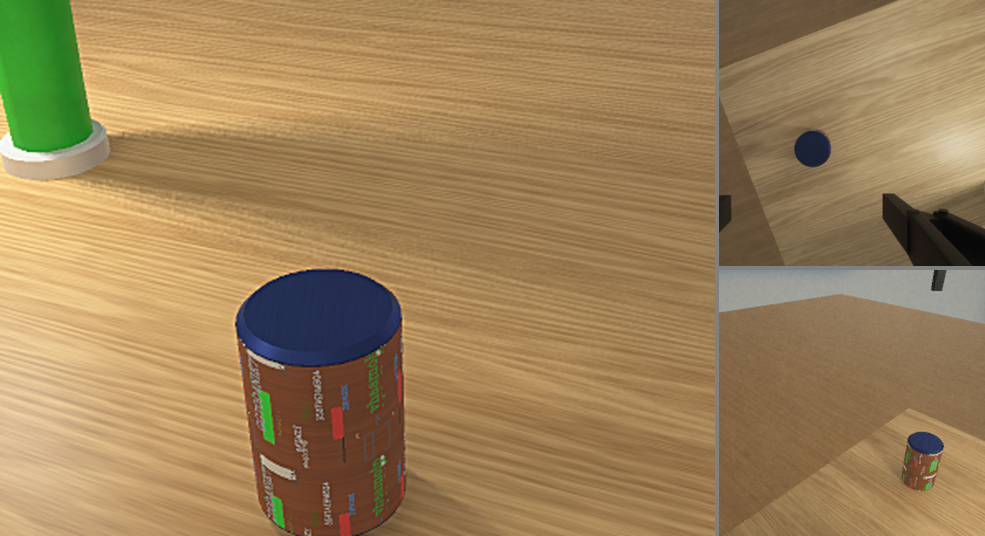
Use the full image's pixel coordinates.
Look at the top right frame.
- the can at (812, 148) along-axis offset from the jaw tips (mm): 286
